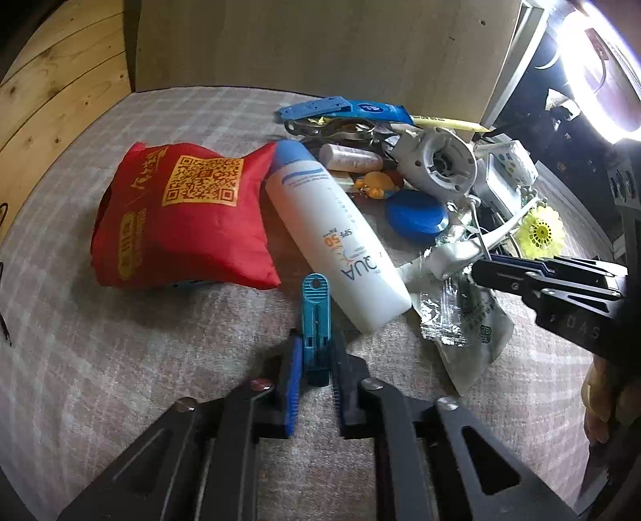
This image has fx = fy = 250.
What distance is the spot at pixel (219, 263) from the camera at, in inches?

3.8 inches

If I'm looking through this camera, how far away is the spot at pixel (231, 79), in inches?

10.0 inches

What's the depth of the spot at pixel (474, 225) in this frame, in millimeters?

151 millimeters

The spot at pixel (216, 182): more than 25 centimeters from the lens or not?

no

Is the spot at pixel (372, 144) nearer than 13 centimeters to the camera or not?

no

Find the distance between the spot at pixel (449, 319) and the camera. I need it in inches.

5.5 inches

